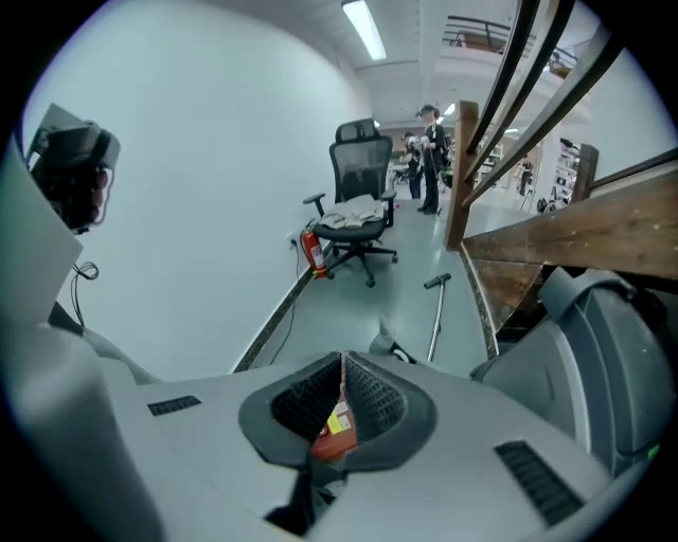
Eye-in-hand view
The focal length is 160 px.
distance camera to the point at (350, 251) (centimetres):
143.8
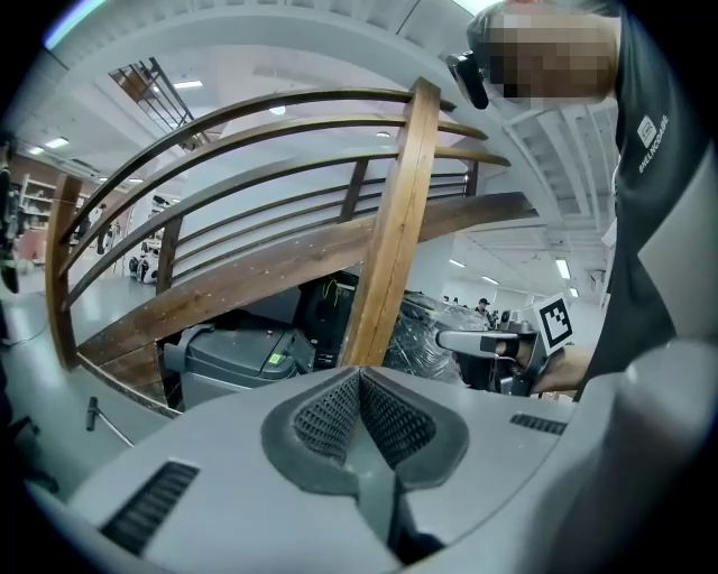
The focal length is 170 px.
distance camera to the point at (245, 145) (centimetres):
50.2
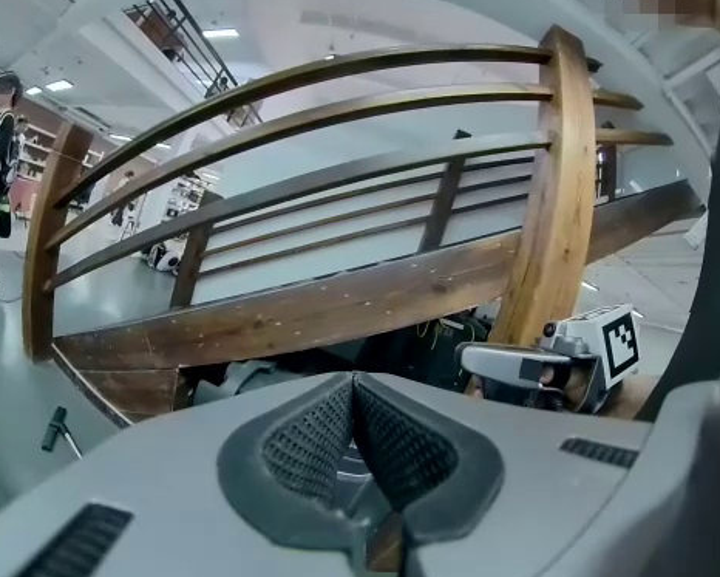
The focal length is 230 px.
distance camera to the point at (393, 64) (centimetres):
57.0
